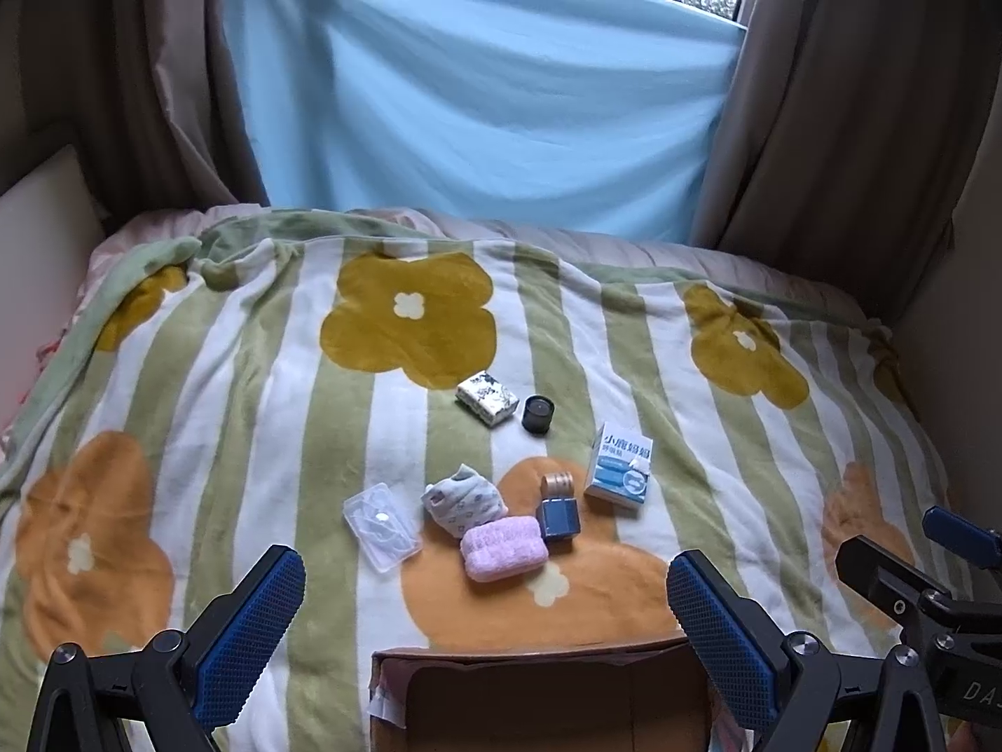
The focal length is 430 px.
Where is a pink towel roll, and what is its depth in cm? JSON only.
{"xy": [500, 549], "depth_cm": 39.9}
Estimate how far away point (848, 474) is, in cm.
51.6
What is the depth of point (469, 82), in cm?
68.1
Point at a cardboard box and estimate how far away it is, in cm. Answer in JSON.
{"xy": [574, 751], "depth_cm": 31.4}
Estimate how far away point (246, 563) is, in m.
0.38
